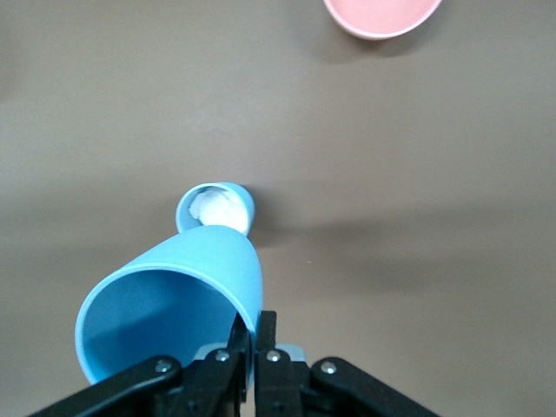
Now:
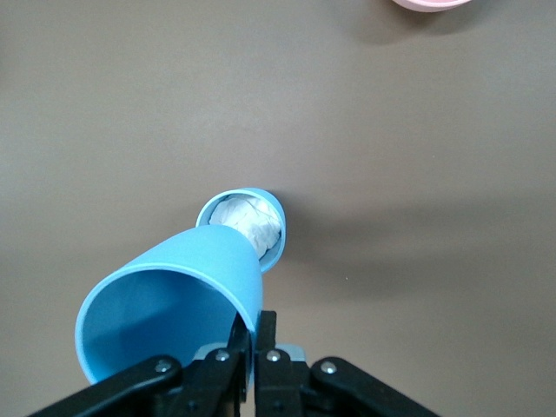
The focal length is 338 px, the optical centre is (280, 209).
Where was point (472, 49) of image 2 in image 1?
[413, 69]
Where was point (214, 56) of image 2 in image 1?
[197, 70]
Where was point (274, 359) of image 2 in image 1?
on the gripper
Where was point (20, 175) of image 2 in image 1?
[28, 168]
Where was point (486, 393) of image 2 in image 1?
[426, 363]
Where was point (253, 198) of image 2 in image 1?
[226, 191]
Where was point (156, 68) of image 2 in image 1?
[148, 78]
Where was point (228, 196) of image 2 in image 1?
[206, 189]
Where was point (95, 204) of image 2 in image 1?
[93, 194]
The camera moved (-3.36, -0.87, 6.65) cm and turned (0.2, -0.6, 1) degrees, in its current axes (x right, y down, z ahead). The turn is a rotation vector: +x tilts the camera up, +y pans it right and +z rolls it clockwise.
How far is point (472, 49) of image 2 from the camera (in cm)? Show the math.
In image 1: (413, 69)
Lens distortion: small
Without the rotation = (413, 69) rotated by (-0.2, 0.6, -1) degrees = (414, 67)
Shift in x = 414 − 472 = -58 px
Pixels from centre = 414 − 280 = 134 px
Depth = (focal length × move right − pixels from centre × move ahead) / shift = (338 × (-3.36) − 134 × 6.65) / (-58) = (-1135.68 − 891.1) / (-58) = -2026.78 / (-58) = 34.9 cm
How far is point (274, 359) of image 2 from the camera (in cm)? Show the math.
In image 1: it moves with the camera, so can't triangulate
Estimated depth ≈ 11.5 cm
